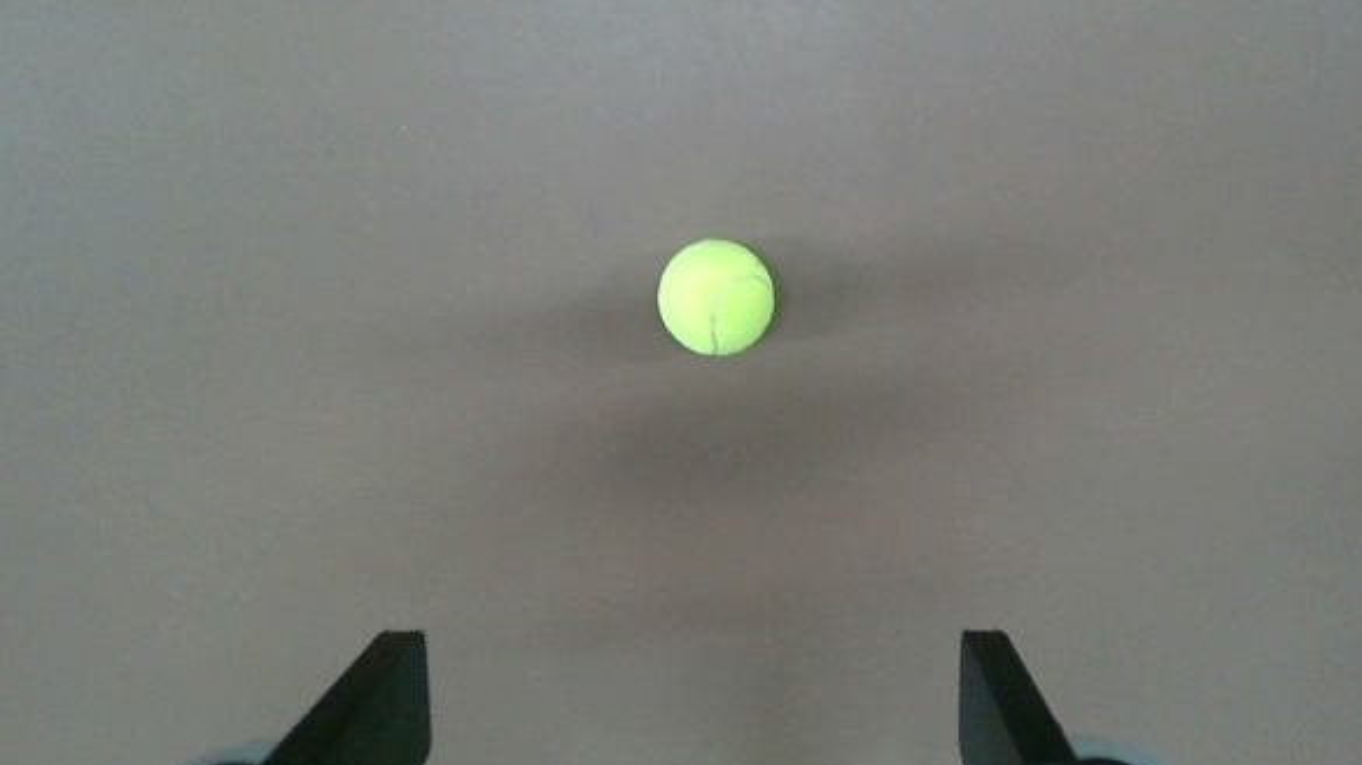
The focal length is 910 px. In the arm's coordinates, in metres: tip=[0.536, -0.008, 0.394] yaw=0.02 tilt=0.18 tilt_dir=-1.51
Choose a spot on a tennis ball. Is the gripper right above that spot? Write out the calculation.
Tennis ball: pixel (717, 283)
Where the gripper would land: (728, 249)
Gap right in the picture ≈ -0.007 m
Gap up in the picture ≈ -0.016 m
Picture right, in the arm's axes = (cos(yaw), sin(yaw)) = (cos(0.02), sin(0.02)) = (1.000, 0.020)
Picture up, in the arm's axes = (-sin(yaw), cos(yaw)) = (-0.020, 1.000)
Move = gap right × picture right + gap up × picture up = -0.007 × (1.000, 0.020) + (-0.016) × (-0.020, 1.000) = (-0.007, -0.016) m
Target = tip + move = (0.536, -0.008) + (-0.007, -0.016) = (0.529, -0.024) m
Length of the move = √((-0.007)² + (-0.016)²) = 0.017 m
Lined up (within 0.02 m)? 0.017 < 0.02, so yes
